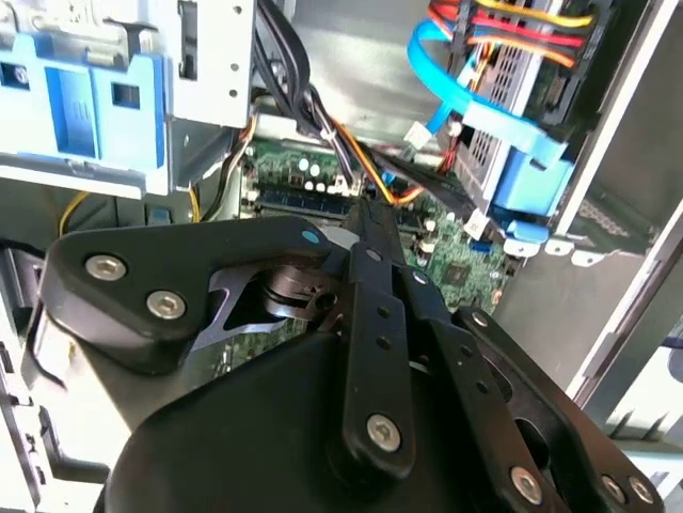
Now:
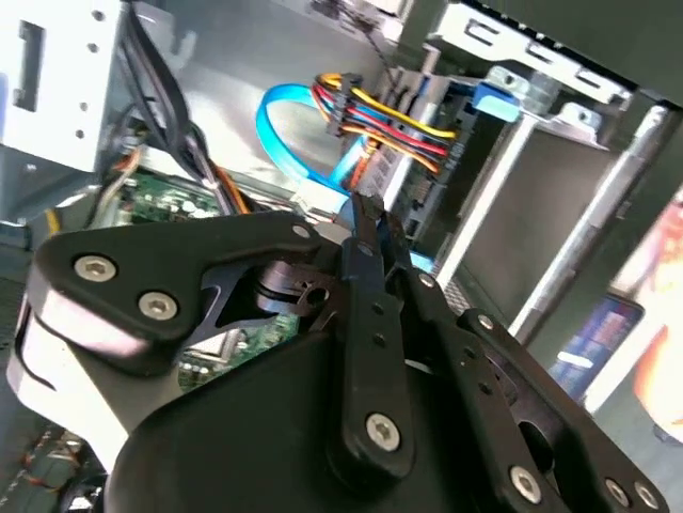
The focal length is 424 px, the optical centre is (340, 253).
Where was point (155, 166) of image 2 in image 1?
[268, 132]
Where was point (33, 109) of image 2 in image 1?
[195, 78]
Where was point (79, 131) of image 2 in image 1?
[232, 91]
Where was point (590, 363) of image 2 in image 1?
out of view
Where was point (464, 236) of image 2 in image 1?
[607, 132]
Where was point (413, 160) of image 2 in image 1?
[543, 61]
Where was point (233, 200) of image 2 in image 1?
[349, 146]
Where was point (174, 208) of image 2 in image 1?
[290, 170]
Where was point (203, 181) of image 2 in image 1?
[320, 133]
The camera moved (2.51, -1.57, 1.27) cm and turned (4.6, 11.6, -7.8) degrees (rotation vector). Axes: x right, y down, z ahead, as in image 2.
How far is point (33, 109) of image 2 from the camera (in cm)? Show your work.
Same point in image 1: (195, 78)
Lens distortion: small
Without the rotation = (195, 78) rotated by (-4.6, -11.6, 7.8) degrees = (123, 78)
Parallax in x = 123 − 33 = 90 px
Pixels from centre = 123 − 340 = -217 px
Depth = (focal length × move right − pixels from centre × move ahead) / parallax = (424 × 2.51 − (-217) × 1.27) / 90 = (1064.24 − (-275.59)) / 90 = 1339.83 / 90 = 14.9 cm
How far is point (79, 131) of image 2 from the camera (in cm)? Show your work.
Same point in image 1: (232, 91)
Lens distortion: small
Without the rotation = (232, 91) rotated by (-4.6, -11.6, 7.8) degrees = (162, 100)
Parallax in x = 162 − 79 = 83 px
Pixels from centre = 162 − 340 = -178 px
Depth = (focal length × move right − pixels from centre × move ahead) / parallax = (424 × 2.51 − (-178) × 1.27) / 83 = (1064.24 − (-226.06)) / 83 = 1290.3 / 83 = 15.5 cm
